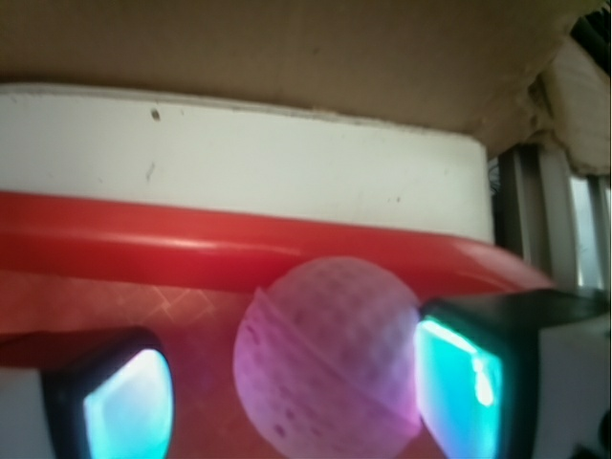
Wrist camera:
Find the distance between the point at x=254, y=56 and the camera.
0.086 m
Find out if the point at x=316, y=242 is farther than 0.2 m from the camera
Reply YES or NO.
NO
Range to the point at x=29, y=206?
0.068 m
